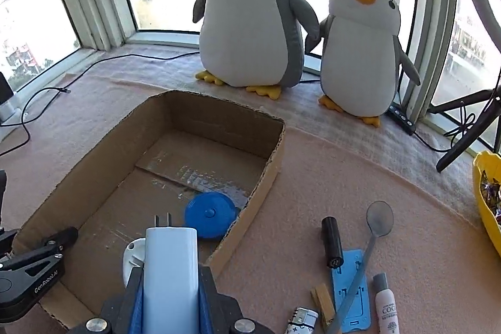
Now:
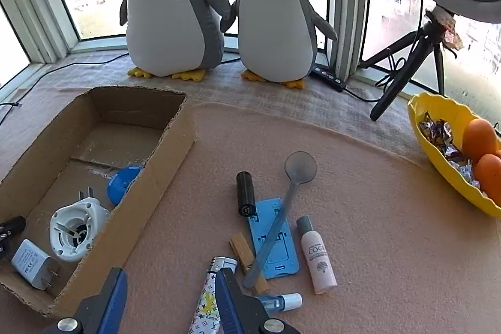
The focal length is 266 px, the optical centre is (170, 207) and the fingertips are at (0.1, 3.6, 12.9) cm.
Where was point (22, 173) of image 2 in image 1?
[81, 178]
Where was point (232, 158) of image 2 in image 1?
[315, 197]
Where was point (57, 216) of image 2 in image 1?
[133, 248]
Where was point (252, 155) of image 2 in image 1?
[334, 196]
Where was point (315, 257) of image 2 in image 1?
[387, 317]
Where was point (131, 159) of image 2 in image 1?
[210, 181]
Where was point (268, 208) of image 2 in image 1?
[350, 260]
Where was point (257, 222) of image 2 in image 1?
[339, 274]
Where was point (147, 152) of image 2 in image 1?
[231, 178]
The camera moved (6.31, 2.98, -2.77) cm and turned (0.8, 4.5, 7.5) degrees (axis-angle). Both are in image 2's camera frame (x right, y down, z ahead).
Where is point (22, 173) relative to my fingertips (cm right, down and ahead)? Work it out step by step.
In image 1: (81, 178)
Lens distortion: too large to triangulate
Depth: about 28.9 cm
Right of the camera: about -18.1 cm
Down from the camera: about -4.2 cm
From the fingertips = (right, down, depth) - fingertips = (-18.1, -4.2, 28.9) - (0.1, 3.6, 12.9) = (-18.2, -7.8, 16.0) cm
Between the fingers? no
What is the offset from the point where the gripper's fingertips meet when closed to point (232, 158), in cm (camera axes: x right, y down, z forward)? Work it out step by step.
In image 1: (315, 197)
Lens distortion: too large to triangulate
Depth: about 29.4 cm
Right of the camera: about 7.1 cm
Down from the camera: about -5.5 cm
From the fingertips = (right, down, depth) - fingertips = (7.1, -5.5, 29.4) - (0.1, 3.6, 12.9) = (7.0, -9.1, 16.5) cm
Between the fingers? no
